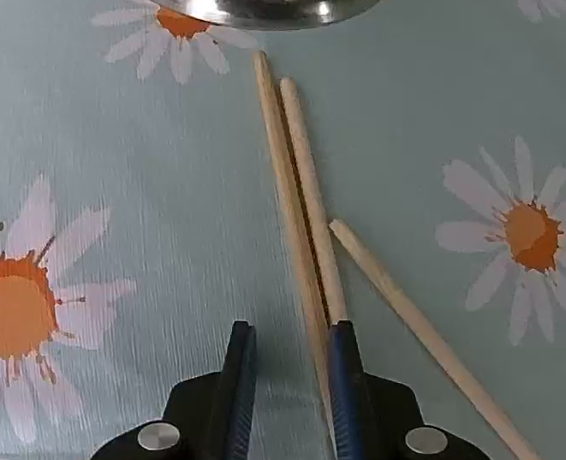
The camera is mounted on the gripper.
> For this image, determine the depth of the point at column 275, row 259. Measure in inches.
The camera is 5.5 in from the point at column 275, row 259.
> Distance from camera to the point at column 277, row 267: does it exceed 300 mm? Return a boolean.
false
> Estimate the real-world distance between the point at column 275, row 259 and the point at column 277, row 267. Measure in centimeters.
The distance is about 0.2 cm.
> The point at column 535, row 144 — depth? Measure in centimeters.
Around 17.0 cm.
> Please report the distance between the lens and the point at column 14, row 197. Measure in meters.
The camera is 0.130 m from the point at column 14, row 197.
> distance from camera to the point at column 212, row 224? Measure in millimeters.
The camera is 138 mm from the point at column 212, row 224.
